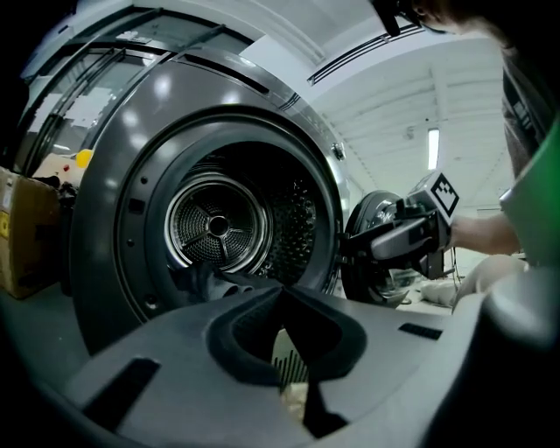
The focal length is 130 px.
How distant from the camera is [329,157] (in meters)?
0.328

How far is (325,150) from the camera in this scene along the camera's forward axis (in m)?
0.317

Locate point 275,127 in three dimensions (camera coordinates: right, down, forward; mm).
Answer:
(-11, -190, 229)

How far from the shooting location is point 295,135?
0.259 metres

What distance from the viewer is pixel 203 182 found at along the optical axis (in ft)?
1.781

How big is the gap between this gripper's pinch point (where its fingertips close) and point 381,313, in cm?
7.4

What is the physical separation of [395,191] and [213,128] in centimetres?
537.1

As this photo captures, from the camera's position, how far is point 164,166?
12.1 centimetres

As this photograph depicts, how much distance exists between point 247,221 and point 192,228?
0.912 ft

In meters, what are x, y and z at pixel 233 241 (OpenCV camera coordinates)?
(-0.241, 0.096, 0.644)

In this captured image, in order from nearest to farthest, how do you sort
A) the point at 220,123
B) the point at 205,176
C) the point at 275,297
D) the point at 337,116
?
the point at 275,297, the point at 220,123, the point at 205,176, the point at 337,116

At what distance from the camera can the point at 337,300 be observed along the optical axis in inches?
2.87

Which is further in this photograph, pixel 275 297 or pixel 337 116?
pixel 337 116

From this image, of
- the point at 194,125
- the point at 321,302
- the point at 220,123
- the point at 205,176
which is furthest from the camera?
the point at 205,176

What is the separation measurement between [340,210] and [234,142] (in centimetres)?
32.8

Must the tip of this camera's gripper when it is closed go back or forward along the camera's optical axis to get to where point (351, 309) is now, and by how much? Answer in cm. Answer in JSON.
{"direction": "back", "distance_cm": 4.9}

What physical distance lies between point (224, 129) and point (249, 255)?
0.613 metres

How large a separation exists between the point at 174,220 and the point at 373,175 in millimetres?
4347

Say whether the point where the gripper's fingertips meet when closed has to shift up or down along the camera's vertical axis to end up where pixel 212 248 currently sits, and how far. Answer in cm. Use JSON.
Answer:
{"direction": "down", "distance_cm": 7.0}

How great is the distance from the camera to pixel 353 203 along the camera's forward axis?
116.87 inches

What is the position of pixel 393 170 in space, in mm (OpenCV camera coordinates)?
(2925, -1378, 2692)

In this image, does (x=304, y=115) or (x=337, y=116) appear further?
(x=337, y=116)

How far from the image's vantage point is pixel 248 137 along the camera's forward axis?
0.197 metres

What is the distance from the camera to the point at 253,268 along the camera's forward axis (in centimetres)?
66.6

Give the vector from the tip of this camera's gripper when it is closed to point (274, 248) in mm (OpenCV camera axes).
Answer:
(-41, 77, 541)

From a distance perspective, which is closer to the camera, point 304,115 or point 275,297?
point 275,297

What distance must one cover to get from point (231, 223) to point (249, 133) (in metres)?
0.509
